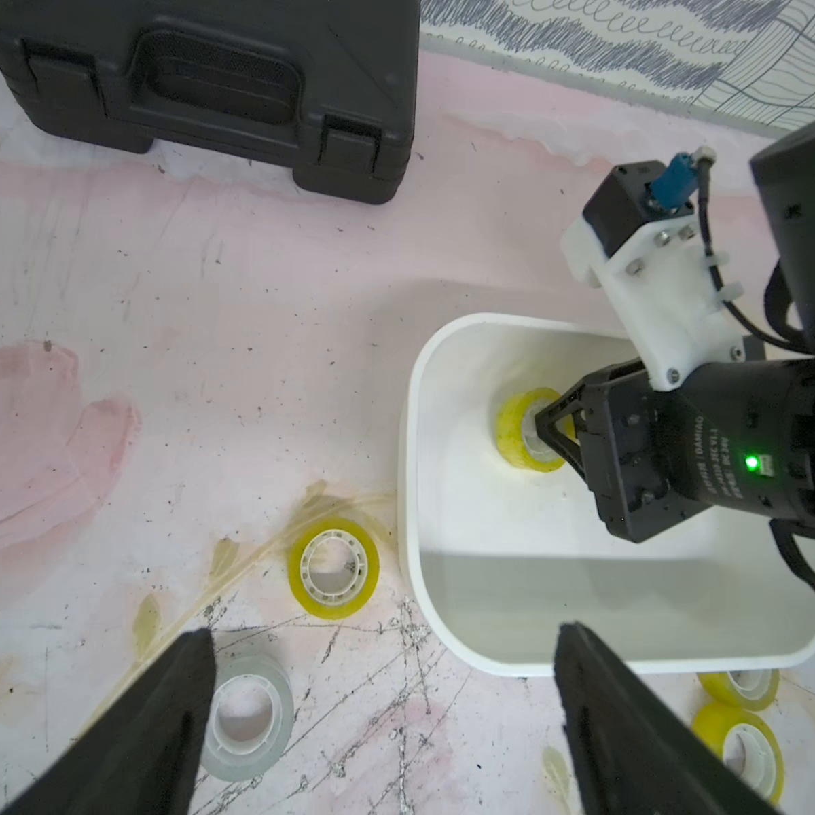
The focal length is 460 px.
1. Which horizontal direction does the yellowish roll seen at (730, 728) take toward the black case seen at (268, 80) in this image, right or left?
left
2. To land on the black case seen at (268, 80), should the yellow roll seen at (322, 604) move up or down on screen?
up
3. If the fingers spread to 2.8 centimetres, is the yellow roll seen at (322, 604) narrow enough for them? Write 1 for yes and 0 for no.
0
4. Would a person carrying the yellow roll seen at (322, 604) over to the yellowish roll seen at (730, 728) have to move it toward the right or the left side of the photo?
right
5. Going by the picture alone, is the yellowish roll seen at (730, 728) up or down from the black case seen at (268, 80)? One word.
down
